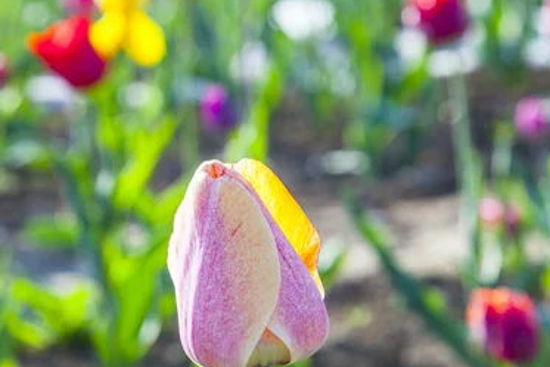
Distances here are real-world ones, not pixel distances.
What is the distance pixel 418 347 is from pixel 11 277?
1013mm

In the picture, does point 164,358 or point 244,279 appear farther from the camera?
point 164,358

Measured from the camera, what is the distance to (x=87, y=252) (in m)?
2.19

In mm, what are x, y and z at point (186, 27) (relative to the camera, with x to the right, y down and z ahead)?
(-271, -479, 3676)

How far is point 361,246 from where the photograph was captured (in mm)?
3372

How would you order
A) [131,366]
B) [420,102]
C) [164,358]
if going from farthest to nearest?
[420,102], [164,358], [131,366]

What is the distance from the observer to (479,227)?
234cm

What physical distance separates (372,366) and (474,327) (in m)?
0.87

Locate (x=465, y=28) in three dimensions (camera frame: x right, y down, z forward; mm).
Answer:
(387, -315, 2441)

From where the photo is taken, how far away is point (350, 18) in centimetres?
406

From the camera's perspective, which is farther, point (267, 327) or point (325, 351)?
point (325, 351)

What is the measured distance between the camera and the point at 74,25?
2.26 meters

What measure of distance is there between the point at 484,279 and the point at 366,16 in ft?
7.35

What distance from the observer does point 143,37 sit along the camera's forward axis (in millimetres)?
2493

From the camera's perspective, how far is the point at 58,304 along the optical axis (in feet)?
8.52

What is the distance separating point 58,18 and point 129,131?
2.70m

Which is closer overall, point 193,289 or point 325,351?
point 193,289

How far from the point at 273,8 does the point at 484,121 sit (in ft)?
3.23

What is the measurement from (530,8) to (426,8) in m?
2.21

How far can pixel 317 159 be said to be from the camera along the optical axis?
413cm

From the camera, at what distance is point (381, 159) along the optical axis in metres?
3.96

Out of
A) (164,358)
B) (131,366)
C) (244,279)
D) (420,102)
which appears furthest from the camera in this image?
(420,102)

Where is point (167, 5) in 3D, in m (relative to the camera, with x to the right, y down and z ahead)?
(-0.47, -0.78, 5.25)
